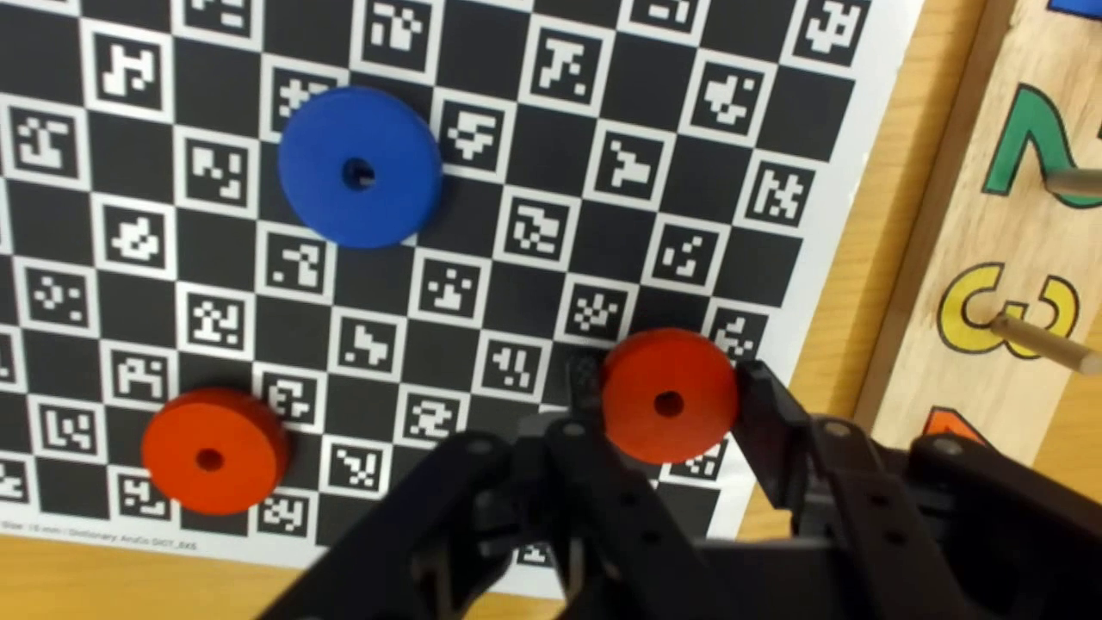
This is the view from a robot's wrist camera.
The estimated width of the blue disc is 3.7 cm.
